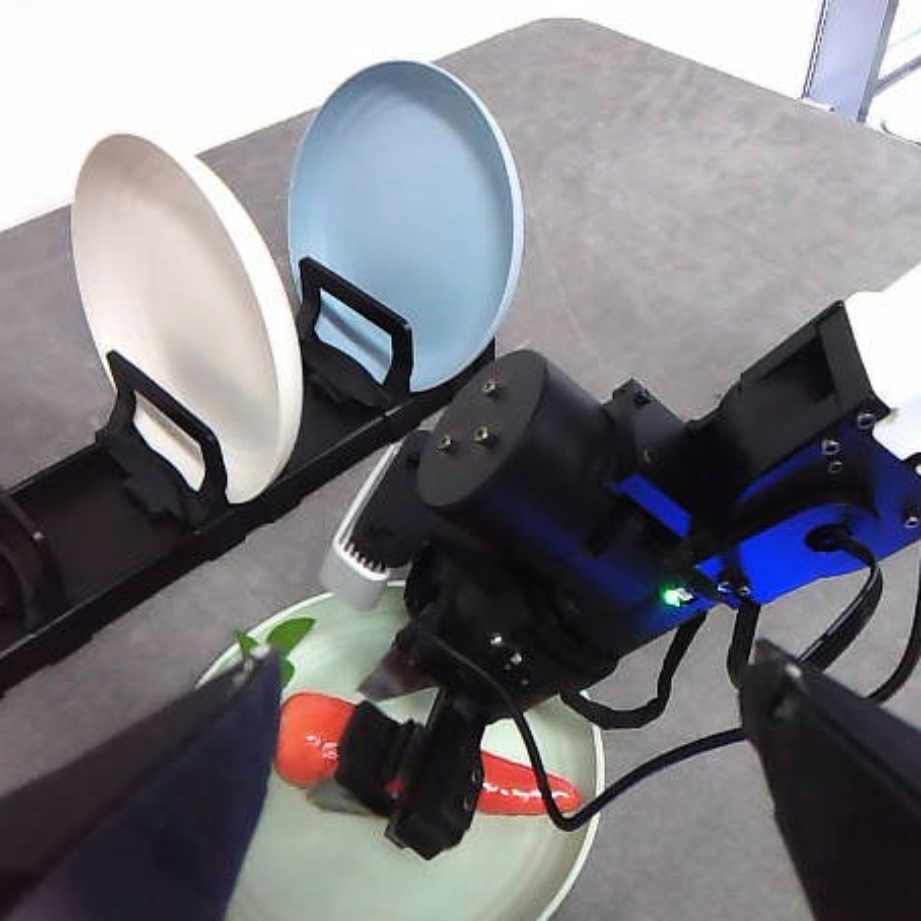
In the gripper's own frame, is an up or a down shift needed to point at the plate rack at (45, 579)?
down
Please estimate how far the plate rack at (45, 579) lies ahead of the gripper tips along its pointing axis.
31.7cm
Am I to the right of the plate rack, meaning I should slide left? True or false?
true
